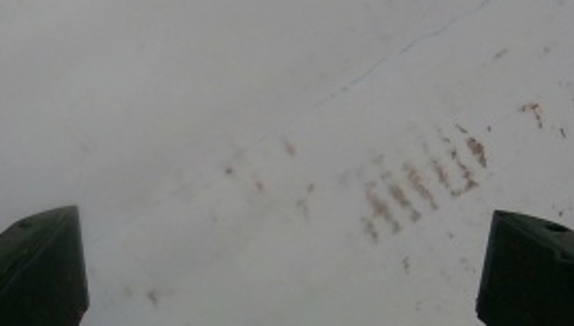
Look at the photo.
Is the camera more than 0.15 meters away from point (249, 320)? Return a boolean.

true

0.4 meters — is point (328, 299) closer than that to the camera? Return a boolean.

true

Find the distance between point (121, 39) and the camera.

about 0.221 meters

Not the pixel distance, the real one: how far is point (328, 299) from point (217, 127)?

about 0.107 meters

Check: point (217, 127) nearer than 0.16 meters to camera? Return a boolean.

false

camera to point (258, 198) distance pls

about 0.235 meters

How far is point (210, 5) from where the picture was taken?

about 0.226 meters

